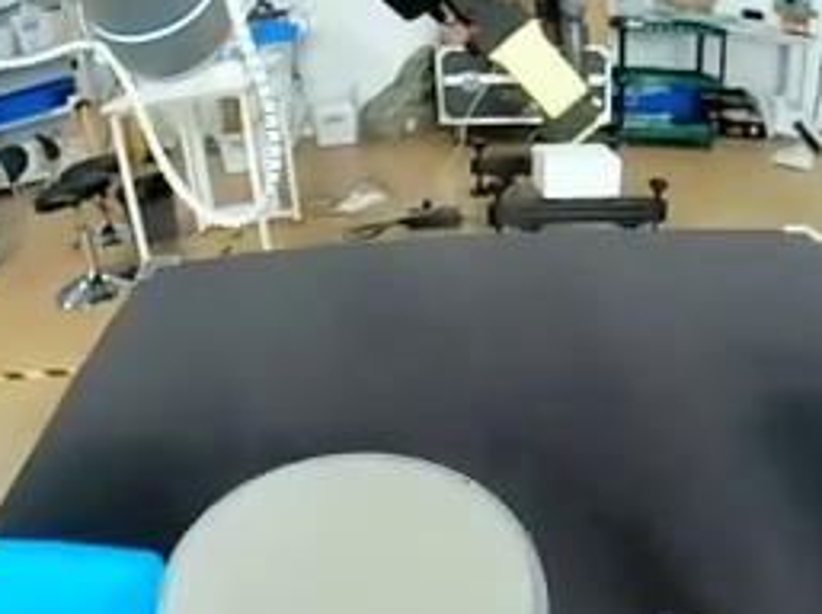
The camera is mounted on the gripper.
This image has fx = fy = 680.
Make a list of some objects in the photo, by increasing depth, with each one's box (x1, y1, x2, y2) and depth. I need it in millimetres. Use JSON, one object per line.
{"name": "black stool", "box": [32, 154, 134, 310], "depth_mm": 2145}
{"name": "white box", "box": [531, 144, 624, 198], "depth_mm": 2326}
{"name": "white box", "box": [310, 99, 358, 147], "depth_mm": 3685}

